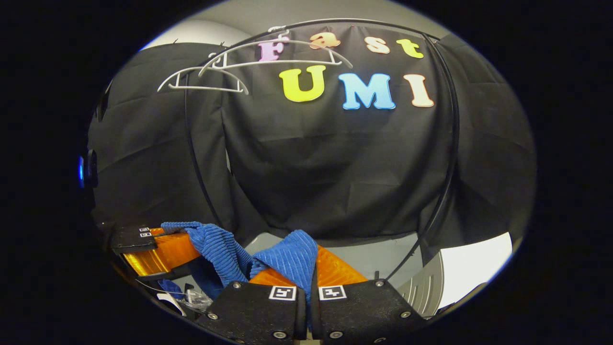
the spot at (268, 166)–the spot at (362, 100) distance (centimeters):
76.5
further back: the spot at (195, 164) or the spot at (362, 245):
spot at (362, 245)
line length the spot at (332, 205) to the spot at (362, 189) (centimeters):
23.5
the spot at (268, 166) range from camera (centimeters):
97.7
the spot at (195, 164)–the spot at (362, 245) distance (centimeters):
118.1
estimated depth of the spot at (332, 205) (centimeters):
99.4
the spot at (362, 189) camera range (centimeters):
93.4
